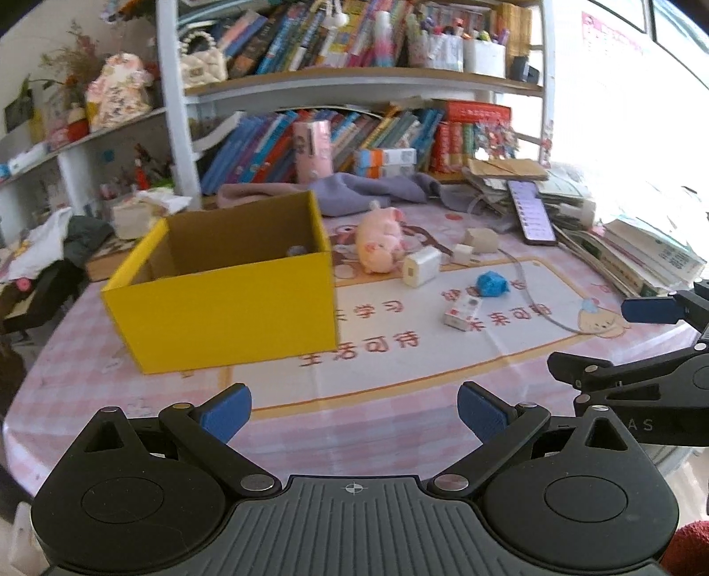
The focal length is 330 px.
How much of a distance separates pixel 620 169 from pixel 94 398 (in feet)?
5.98

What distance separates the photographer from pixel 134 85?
0.49 m

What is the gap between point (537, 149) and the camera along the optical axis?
75.0 centimetres

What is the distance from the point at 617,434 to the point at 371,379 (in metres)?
0.26

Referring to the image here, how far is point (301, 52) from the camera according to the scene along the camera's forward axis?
60.0 centimetres

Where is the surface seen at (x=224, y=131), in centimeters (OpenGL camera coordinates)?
(-30.5, 40.5, -64.2)

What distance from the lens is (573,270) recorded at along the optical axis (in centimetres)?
47.6

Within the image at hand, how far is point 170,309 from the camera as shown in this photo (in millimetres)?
280

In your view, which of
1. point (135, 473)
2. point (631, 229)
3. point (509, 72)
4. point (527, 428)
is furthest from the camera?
point (509, 72)

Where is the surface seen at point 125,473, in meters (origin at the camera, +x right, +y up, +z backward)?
(-0.051, -0.037, -0.053)

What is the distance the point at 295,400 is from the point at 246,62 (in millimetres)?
739

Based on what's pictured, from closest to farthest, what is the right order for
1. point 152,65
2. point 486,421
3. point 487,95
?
1. point 486,421
2. point 152,65
3. point 487,95

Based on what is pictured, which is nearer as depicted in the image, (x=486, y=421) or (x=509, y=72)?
(x=486, y=421)

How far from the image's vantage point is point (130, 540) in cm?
3.6

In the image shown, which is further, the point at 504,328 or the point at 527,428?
the point at 504,328

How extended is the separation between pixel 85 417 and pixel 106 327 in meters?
0.18

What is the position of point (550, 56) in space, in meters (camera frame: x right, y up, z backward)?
(0.511, 0.660, -0.568)

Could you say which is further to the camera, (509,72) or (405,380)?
(509,72)

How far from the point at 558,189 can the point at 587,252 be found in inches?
7.18

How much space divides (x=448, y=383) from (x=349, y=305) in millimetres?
165

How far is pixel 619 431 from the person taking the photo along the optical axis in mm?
65

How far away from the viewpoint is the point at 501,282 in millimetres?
414

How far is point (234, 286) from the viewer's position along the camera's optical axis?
280 mm
